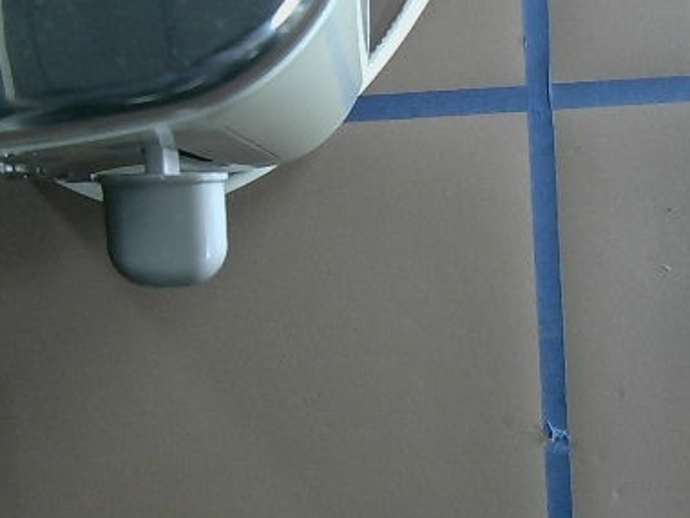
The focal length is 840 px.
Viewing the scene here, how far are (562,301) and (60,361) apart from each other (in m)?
0.199

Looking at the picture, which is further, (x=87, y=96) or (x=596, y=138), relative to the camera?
(x=596, y=138)

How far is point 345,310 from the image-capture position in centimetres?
33.2

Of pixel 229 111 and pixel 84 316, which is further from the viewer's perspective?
pixel 84 316

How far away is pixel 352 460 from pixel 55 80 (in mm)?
223

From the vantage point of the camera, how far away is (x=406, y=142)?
0.328 meters

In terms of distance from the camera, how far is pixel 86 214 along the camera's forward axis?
0.335 metres

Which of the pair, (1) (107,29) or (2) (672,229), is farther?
(2) (672,229)

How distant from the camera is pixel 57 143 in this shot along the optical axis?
0.159 m

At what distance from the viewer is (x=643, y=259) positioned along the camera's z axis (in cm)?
32.6

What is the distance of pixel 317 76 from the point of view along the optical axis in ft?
0.642

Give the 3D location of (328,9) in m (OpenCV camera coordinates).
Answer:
(-0.003, -0.046, 0.157)

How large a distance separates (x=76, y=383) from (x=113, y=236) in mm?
159

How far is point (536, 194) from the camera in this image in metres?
0.327

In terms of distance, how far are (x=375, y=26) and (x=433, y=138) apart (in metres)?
0.048

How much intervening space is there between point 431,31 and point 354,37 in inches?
4.57

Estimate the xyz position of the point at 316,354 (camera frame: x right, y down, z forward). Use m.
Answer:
(-0.011, 0.038, 0.334)

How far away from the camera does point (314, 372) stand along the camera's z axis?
0.334 metres

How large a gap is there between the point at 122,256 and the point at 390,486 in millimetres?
179

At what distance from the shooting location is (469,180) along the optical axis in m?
0.328

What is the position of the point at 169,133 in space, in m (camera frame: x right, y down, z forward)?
(-0.035, -0.025, 0.171)
